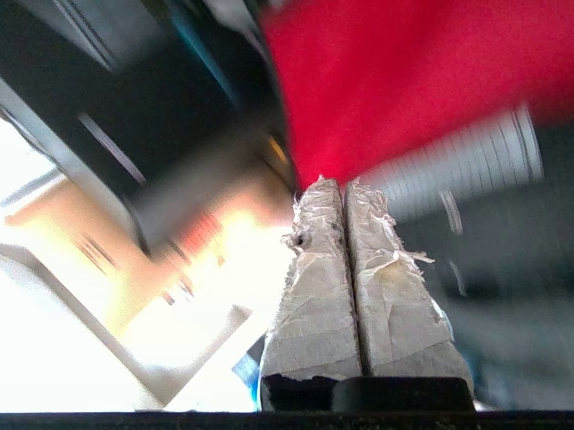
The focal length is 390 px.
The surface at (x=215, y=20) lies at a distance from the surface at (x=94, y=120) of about 158 millimetres.
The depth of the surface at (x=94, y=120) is 369 millimetres.
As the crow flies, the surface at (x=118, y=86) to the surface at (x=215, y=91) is 91 millimetres.
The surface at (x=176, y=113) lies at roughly 385 millimetres from the camera.
